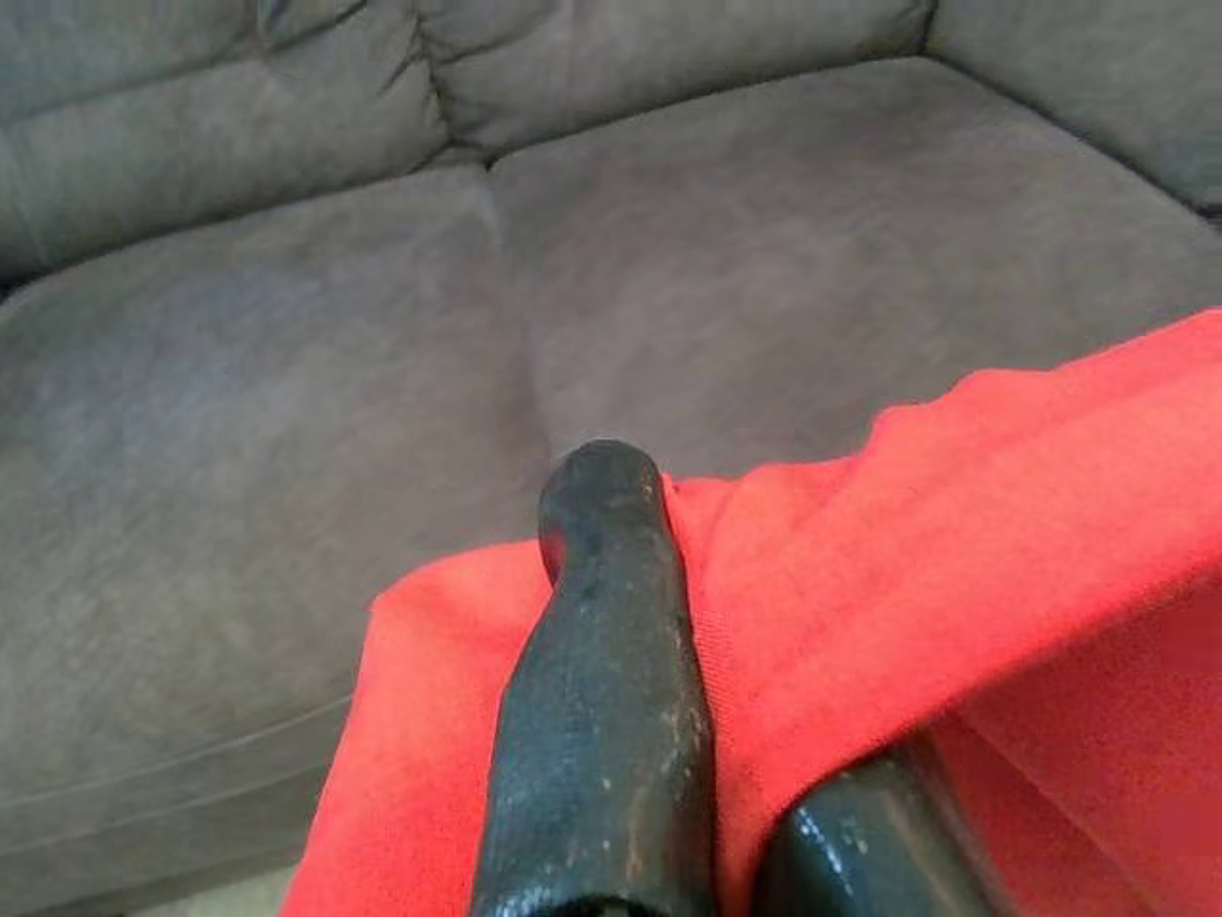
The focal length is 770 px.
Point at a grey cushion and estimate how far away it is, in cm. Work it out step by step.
Pixel: (760, 266)
Edge pixels: (530, 326), (1161, 193)
Size in pixels = sqrt((1161 - 530)^2 + (326 - 193)^2) = 645 px
Real size: about 45.1 cm
Depth = focal length * real size / size in pixels = 770 * 45.1 / 645 = 53.8 cm
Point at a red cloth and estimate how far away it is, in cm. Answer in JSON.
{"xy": [1007, 568], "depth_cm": 5.5}
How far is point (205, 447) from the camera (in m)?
0.49
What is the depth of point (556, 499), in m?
0.09
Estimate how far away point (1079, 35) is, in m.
0.60
